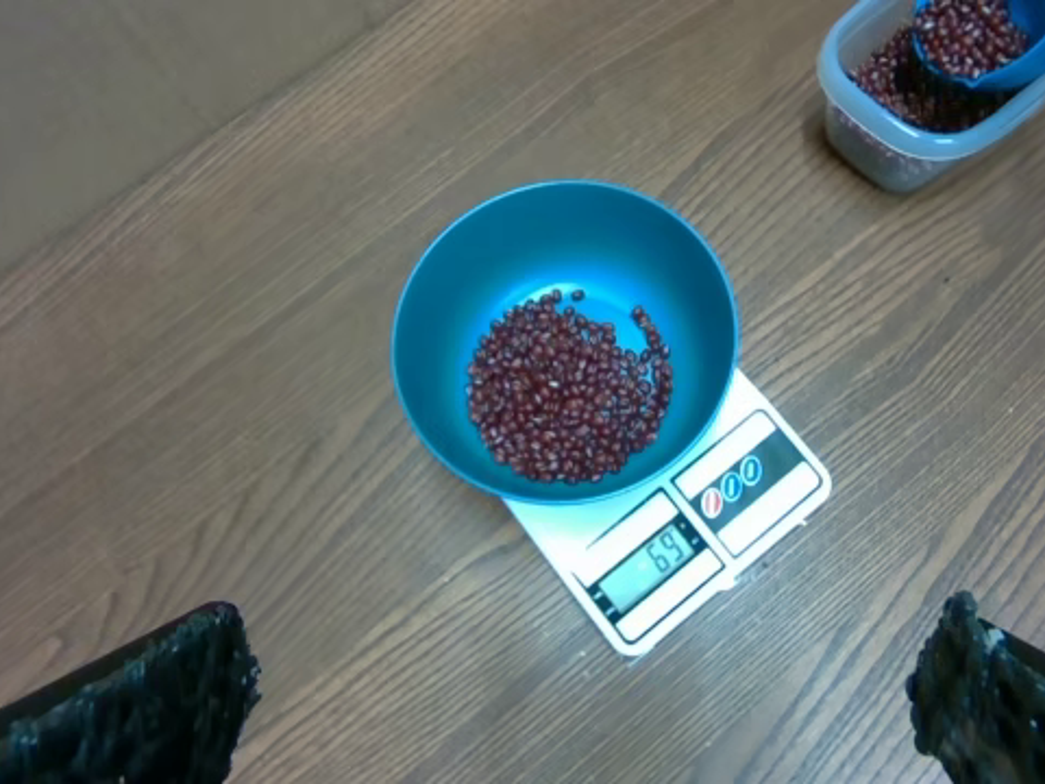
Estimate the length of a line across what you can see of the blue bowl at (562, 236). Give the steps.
Real size ≈ 16.7 cm
Opposite edges: (392, 341), (736, 341)
Size in pixels = 736 - 392 = 344 px
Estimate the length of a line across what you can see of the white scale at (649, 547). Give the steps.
Real size ≈ 15.2 cm
Opposite edges: (567, 583), (786, 422)
Size in pixels = √((786 - 567)² + (583 - 422)²) = 272 px
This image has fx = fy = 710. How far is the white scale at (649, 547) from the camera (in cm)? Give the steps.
Depth = focal length · real size / size in pixels = 710 · 15.2 / 272 = 39.7 cm
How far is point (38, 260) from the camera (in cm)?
49.5
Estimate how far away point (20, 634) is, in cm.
41.1
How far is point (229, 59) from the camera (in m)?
0.492
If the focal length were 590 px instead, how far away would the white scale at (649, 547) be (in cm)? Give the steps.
Depth = focal length · real size / size in pixels = 590 · 15.2 / 272 = 33.0 cm
